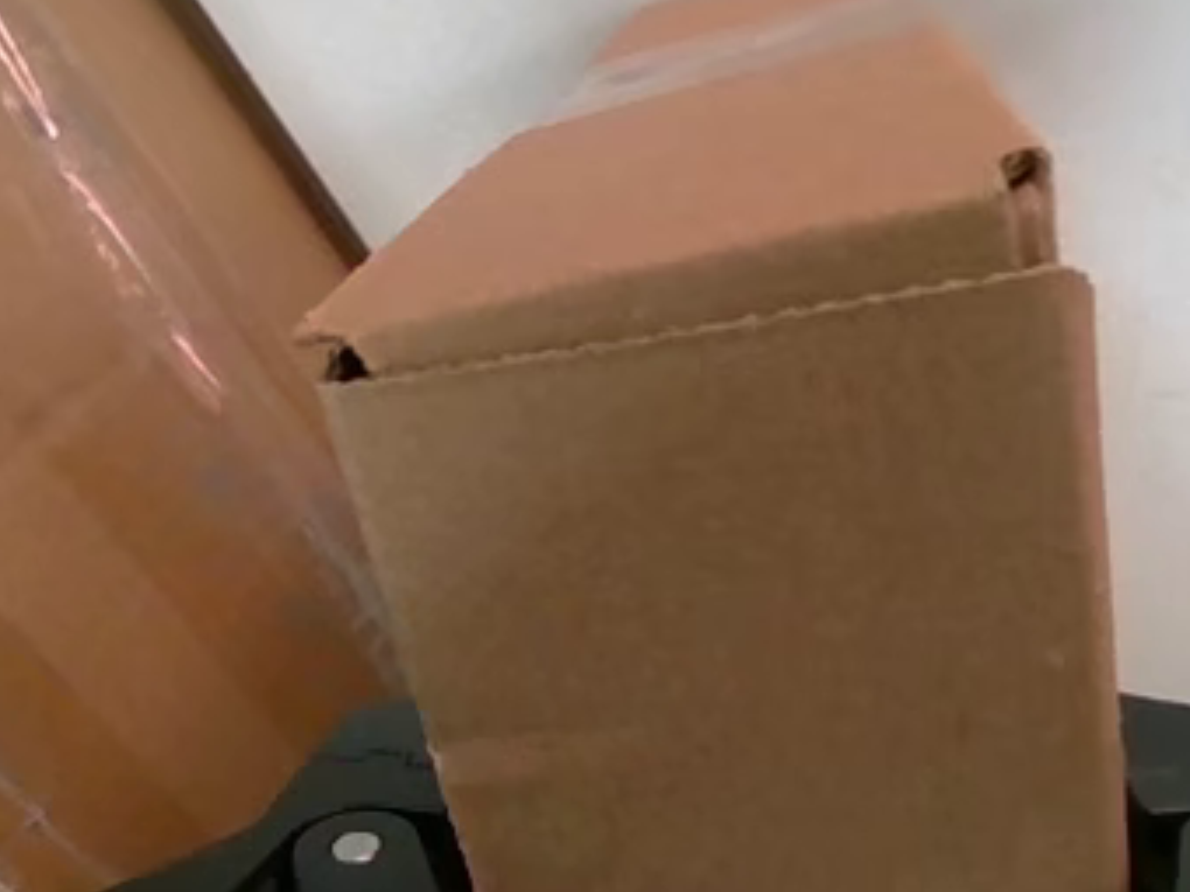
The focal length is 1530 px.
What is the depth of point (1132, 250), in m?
0.336
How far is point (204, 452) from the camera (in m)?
0.252
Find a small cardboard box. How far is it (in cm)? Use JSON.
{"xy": [705, 355], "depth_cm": 10.0}
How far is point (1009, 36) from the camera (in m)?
0.313
